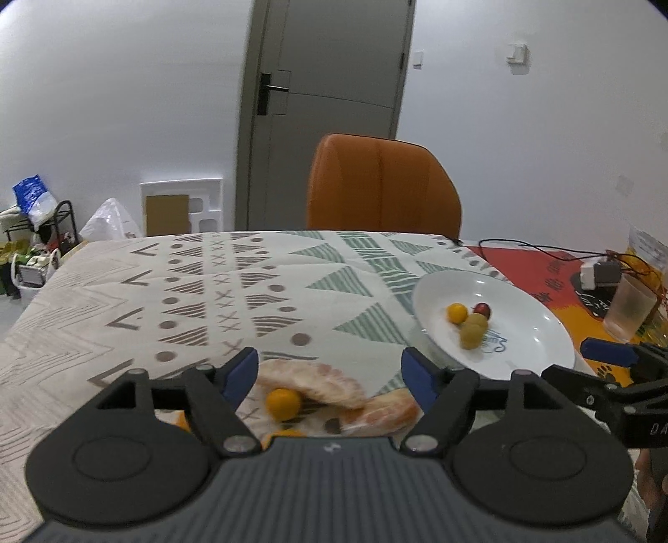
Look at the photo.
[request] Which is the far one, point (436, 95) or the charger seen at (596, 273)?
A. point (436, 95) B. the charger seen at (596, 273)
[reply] A
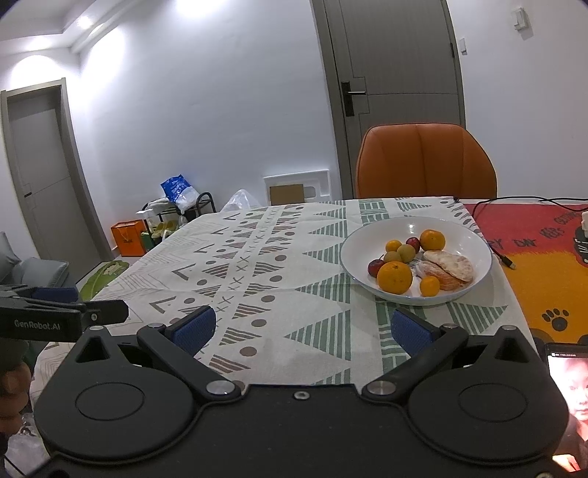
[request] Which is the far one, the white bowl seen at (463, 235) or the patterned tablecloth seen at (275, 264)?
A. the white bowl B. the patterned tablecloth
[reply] B
